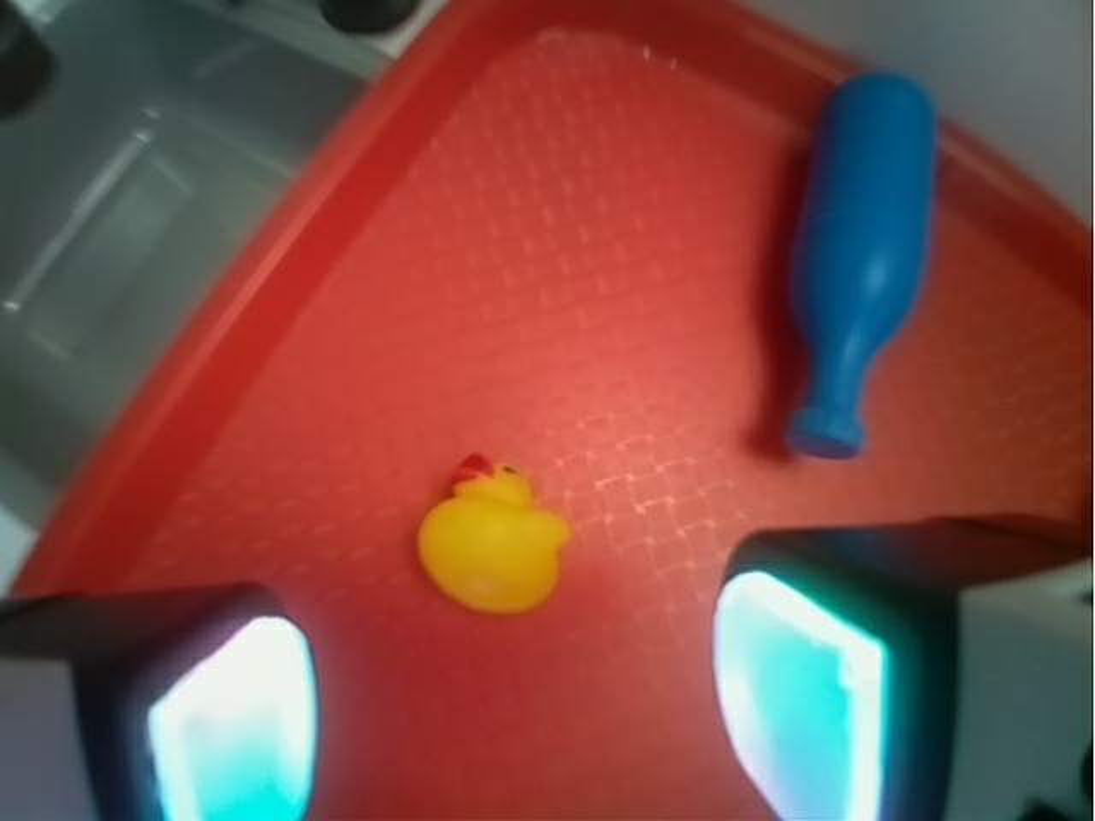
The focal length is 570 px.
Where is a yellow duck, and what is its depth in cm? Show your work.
Pixel: (493, 544)
Opposite edges: (440, 503), (555, 585)
Size in pixels = sqrt((555 - 440)**2 + (585 - 503)**2) = 141 px
Physical size ~ 3.1 cm
Distance = focal length * physical size / size in pixels = 570 * 3.1 / 141 = 12.5 cm
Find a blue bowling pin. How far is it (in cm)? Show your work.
Pixel: (866, 259)
Opposite edges: (792, 256), (923, 275)
Size in pixels = sqrt((923 - 792)**2 + (275 - 256)**2) = 132 px
Physical size ~ 3.1 cm
Distance = focal length * physical size / size in pixels = 570 * 3.1 / 132 = 13.4 cm
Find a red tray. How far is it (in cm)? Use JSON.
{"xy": [567, 259], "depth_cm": 15.9}
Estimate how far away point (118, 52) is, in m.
0.181
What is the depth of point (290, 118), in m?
0.175
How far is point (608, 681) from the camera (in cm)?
13.5
